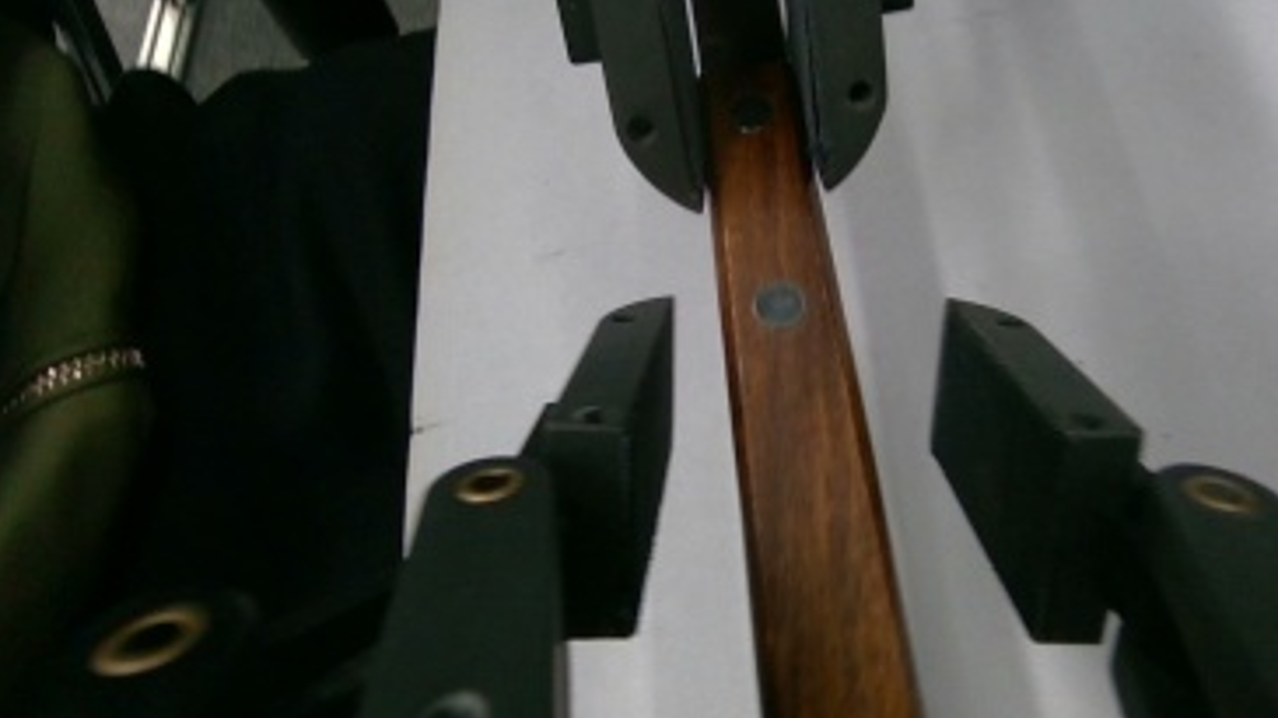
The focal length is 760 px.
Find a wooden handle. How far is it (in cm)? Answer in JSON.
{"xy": [828, 607], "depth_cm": 7.5}
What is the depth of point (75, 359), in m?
0.194
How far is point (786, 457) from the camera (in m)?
0.082
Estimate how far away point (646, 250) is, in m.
0.161
